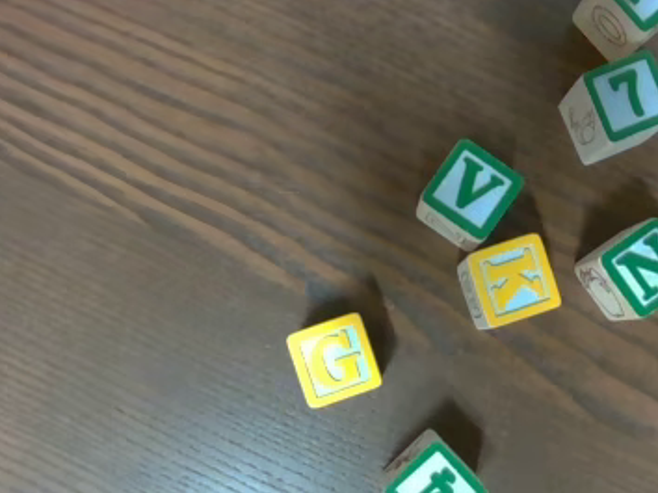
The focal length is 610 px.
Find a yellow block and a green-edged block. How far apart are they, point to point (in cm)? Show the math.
Yellow block: at (333, 358), depth ≈ 23.3 cm
Green-edged block: at (435, 492), depth ≈ 23.2 cm
Offset across the image ≈ 6.5 cm
Depth offset = 23.3 - 23.2 = 0.1 cm
Total distance = sqrt(offset across the image^2 + depth offset^2) = sqrt(6.5^2 + 0.1^2) = 6.5 cm
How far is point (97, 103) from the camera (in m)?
0.27
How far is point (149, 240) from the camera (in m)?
0.26
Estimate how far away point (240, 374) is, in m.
0.26
